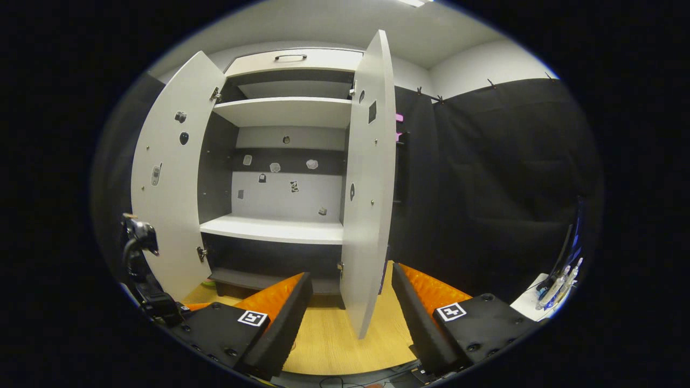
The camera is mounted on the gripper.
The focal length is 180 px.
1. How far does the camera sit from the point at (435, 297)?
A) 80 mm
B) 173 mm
A) 80 mm
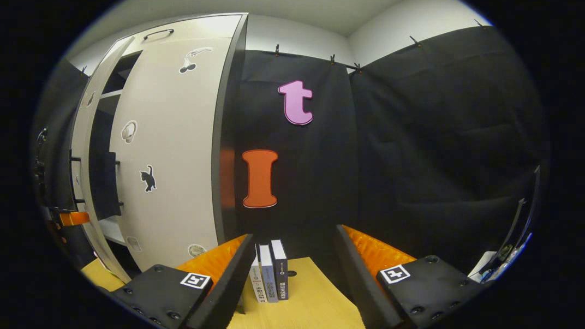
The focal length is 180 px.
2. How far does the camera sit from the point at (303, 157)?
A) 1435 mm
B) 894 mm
B) 894 mm
